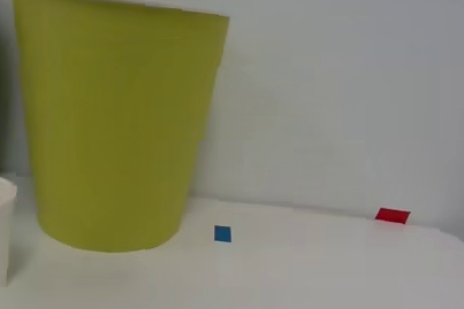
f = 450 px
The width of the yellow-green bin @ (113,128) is 166 mm.
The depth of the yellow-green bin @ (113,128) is 383 mm.
